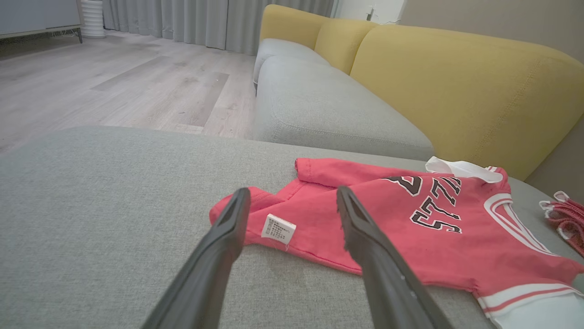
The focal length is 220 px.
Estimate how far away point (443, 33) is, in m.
0.865
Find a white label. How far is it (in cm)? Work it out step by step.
Position in the image: (278, 228)
Opposite edges: (264, 224), (292, 234)
Size in pixels = √((292 − 264)² + (234 − 224)²) = 30 px
True size ≈ 2.6 cm
Distance = focal length × true size ÷ size in pixels = 220 × 2.6 ÷ 30 = 19.1 cm
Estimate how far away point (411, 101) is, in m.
0.907
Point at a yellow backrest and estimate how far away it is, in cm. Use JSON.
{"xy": [456, 91], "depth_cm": 71.0}
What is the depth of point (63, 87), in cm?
122.2
